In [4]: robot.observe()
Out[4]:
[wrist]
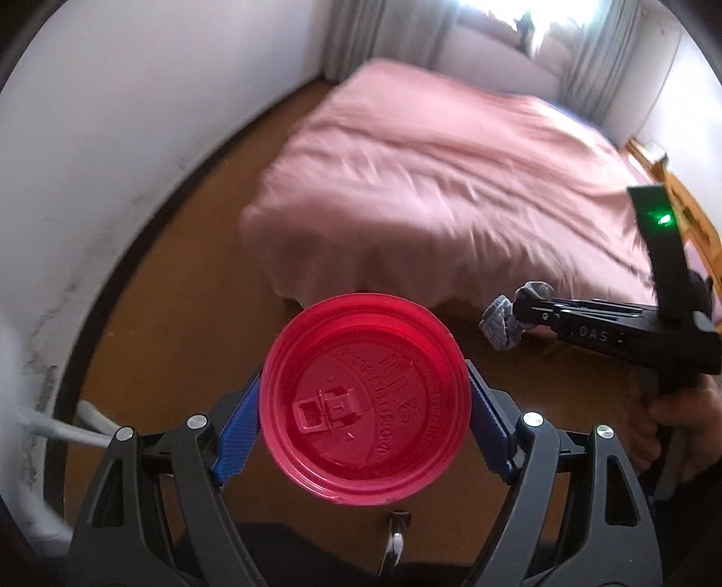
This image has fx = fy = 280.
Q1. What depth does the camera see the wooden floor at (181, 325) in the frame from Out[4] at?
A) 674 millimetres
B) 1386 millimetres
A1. A

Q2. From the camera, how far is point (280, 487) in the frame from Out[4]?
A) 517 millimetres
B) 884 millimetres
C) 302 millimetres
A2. A

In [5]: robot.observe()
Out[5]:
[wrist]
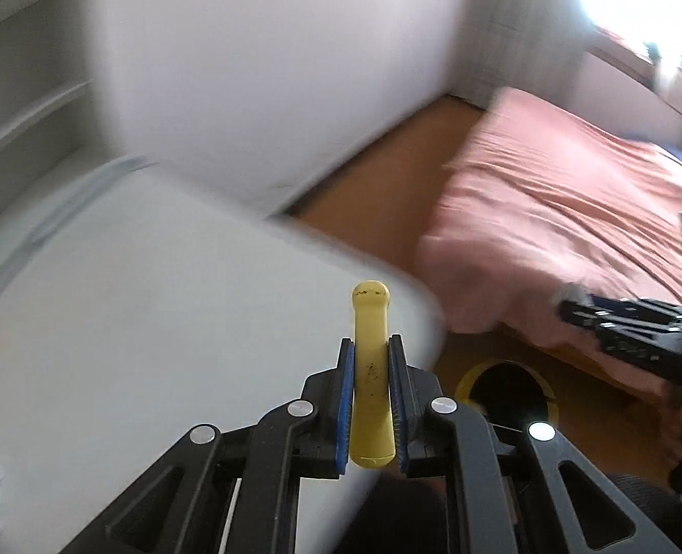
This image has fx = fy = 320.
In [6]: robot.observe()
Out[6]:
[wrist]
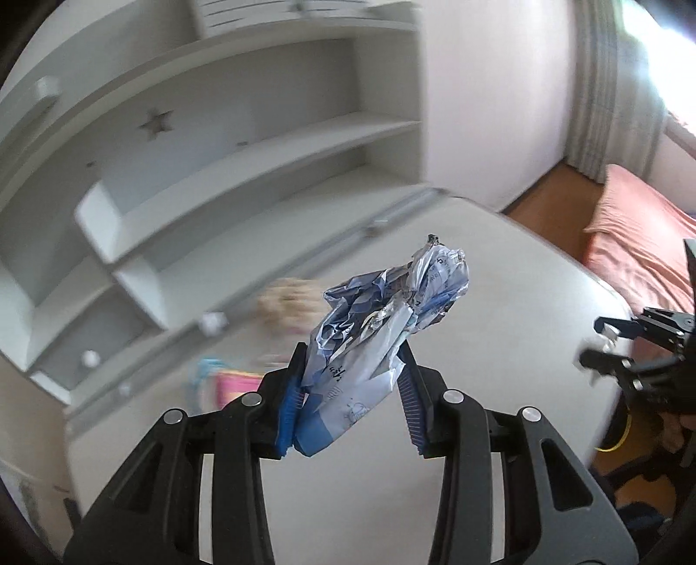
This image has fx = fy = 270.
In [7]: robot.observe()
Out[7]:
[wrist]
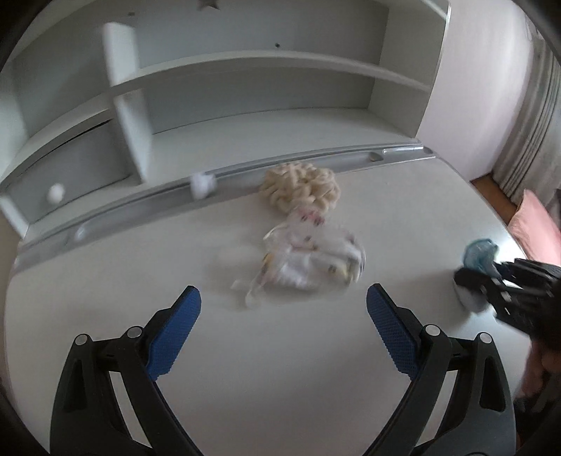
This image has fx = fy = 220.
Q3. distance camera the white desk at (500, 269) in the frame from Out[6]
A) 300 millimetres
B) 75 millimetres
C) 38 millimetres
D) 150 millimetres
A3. A

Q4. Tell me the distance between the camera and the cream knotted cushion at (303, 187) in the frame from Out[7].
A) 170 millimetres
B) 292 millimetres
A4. A

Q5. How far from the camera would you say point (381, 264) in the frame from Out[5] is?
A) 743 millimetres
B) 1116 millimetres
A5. B

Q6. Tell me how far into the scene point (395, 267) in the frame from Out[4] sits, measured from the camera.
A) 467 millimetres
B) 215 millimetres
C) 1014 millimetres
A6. A

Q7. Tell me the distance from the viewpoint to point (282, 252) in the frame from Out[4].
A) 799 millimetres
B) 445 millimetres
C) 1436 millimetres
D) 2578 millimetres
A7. B

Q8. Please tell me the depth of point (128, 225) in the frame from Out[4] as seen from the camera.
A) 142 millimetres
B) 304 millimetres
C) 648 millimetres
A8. C

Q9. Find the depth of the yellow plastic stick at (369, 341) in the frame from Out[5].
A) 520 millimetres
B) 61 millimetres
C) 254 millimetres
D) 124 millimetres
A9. D

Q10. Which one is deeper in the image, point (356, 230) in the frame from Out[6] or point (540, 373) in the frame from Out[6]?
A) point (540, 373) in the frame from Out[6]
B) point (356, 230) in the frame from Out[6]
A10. B

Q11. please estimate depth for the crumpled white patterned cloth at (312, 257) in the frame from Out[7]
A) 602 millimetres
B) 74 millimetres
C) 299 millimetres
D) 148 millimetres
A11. D

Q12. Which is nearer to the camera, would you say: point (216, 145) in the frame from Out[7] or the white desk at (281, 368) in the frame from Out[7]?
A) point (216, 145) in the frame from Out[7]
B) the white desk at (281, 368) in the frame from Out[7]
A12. B

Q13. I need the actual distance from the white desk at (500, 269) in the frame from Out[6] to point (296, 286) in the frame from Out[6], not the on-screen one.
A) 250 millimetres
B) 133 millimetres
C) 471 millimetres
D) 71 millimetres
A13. A

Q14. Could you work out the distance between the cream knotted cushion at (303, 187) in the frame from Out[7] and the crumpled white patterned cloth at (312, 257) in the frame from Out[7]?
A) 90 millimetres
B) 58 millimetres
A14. B

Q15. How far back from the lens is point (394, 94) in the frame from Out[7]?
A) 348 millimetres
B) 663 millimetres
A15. A

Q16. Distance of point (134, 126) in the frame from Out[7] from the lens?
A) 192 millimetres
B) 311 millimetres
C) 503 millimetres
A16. A

